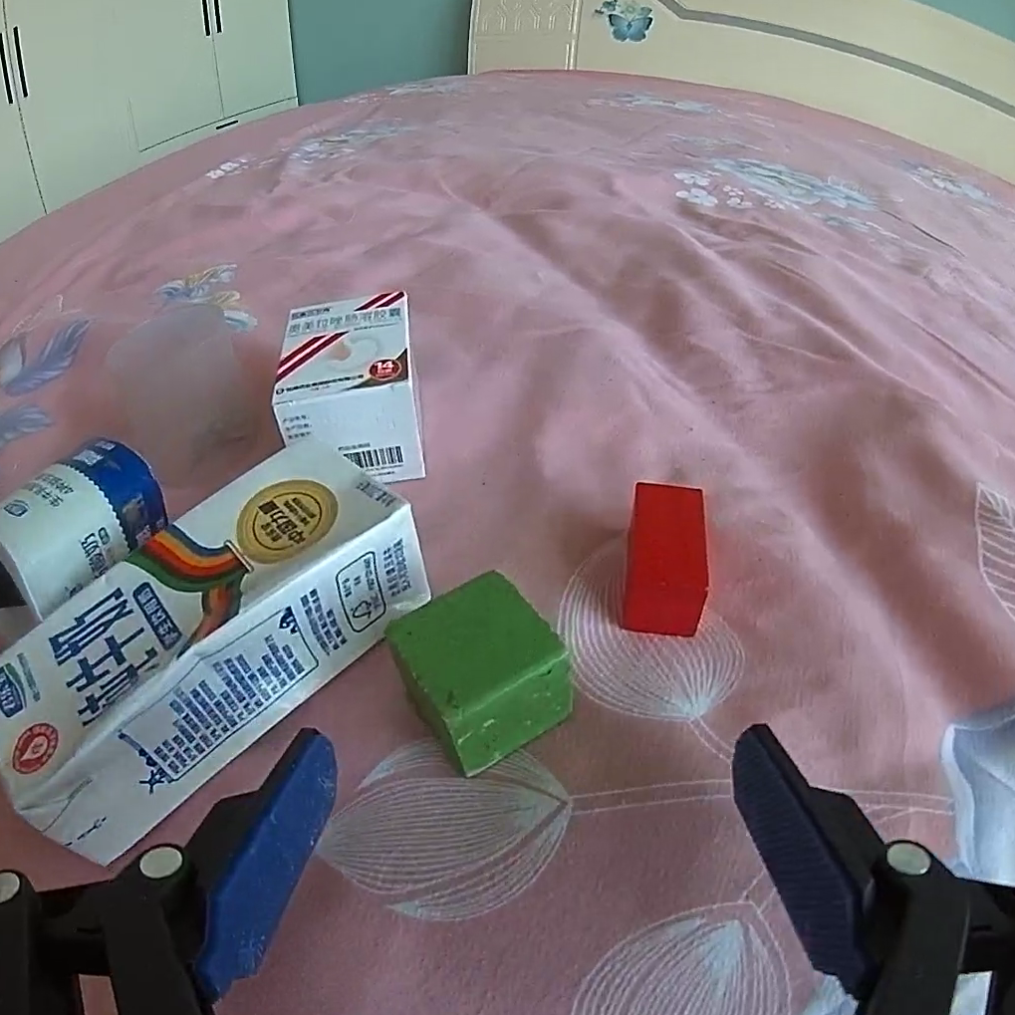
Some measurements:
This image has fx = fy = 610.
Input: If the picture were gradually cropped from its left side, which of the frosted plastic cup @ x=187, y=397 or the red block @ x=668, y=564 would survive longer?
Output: The red block.
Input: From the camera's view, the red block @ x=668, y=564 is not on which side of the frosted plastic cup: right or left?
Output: Left.
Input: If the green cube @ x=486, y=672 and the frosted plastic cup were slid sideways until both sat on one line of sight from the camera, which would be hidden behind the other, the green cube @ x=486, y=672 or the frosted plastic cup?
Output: The frosted plastic cup.
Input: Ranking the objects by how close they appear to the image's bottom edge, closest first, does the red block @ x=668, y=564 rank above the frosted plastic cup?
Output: Yes.
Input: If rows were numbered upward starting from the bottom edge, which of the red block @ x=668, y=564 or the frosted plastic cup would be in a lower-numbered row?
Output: The red block.
